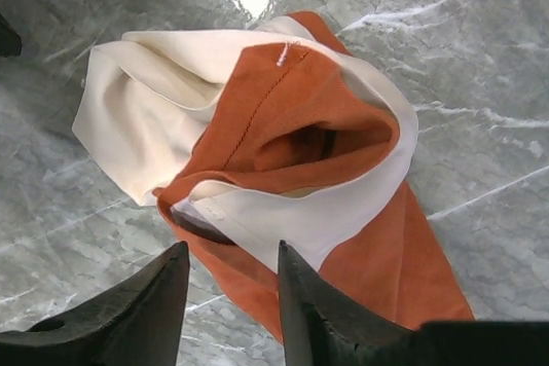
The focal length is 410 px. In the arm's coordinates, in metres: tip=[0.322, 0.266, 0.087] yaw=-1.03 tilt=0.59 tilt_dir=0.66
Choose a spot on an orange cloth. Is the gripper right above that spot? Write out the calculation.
Orange cloth: pixel (289, 129)
Spot straight below the gripper: (235, 239)
Offset right in the picture ≈ 0.020 m
Offset up in the picture ≈ 0.047 m
Picture right, in the arm's axes = (cos(yaw), sin(yaw)) = (cos(-1.03), sin(-1.03)) = (0.515, -0.857)
Picture up, in the arm's axes = (-sin(yaw), cos(yaw)) = (0.857, 0.515)
Move = offset right × picture right + offset up × picture up = 0.020 × (0.515, -0.857) + 0.047 × (0.857, 0.515) = (0.051, 0.007) m
Goal = tip + move = (0.322, 0.266) + (0.051, 0.007) = (0.373, 0.273) m
Length of the move = √(0.051² + 0.007²) = 0.051 m
Lined up (within 0.02 m)? 0.051 ≥ 0.02, so no
